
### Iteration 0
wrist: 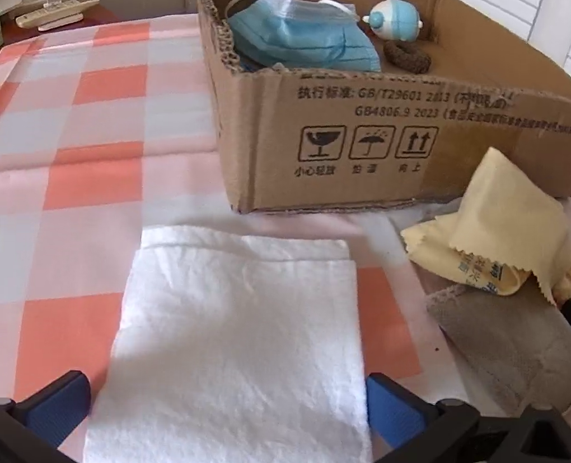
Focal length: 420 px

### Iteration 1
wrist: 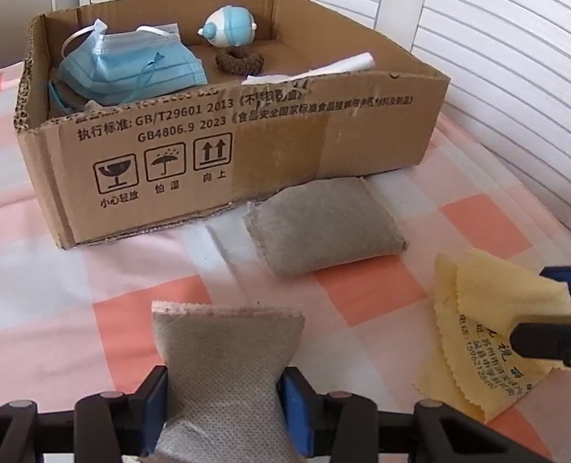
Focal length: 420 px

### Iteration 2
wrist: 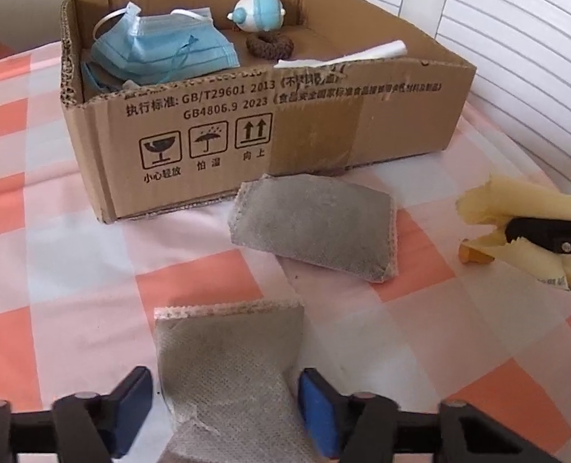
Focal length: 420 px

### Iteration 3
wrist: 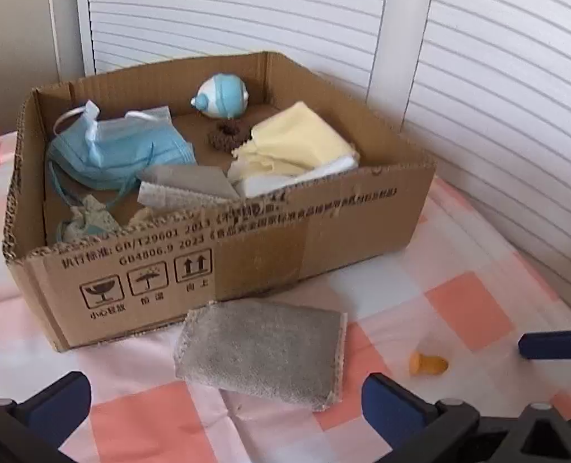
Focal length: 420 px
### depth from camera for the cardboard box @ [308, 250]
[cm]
24.8 centimeters.

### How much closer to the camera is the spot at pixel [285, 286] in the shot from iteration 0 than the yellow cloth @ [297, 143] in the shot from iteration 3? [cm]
15.2 centimeters.

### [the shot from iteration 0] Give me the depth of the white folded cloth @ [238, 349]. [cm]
14.5 centimeters.

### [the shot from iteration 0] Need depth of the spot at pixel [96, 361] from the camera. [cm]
14.6 centimeters.

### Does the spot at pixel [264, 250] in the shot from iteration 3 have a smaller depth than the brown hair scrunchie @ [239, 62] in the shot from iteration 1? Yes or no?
Yes.

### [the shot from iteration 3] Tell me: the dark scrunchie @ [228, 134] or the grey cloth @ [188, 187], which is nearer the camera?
The grey cloth.

